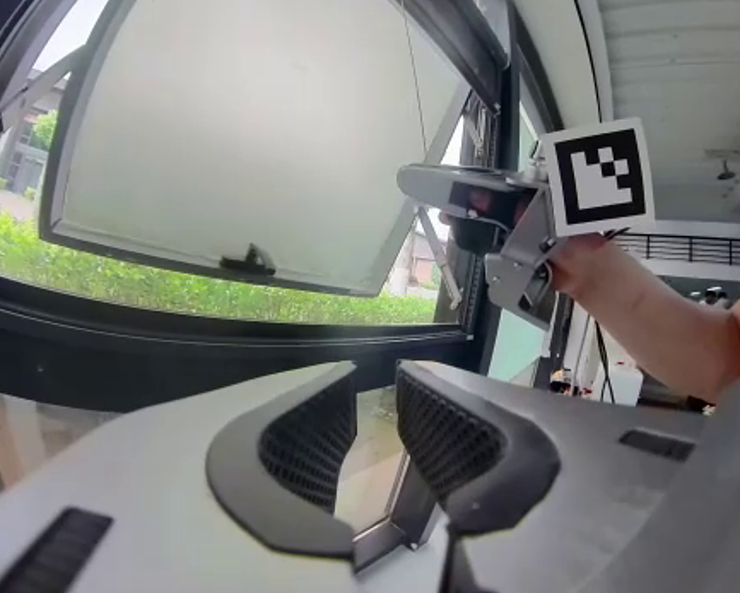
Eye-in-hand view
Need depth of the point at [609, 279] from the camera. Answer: About 16.0 cm.
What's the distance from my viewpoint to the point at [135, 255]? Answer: Around 37.1 cm.
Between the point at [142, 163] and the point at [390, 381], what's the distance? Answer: I'd say 57.0 cm.
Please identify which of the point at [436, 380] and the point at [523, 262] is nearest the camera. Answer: The point at [436, 380] is in front.
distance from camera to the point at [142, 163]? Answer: Around 32.1 cm.
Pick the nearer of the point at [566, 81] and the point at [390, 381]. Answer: The point at [390, 381] sits closer.
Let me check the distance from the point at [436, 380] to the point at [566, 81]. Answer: The distance is about 207.2 cm.
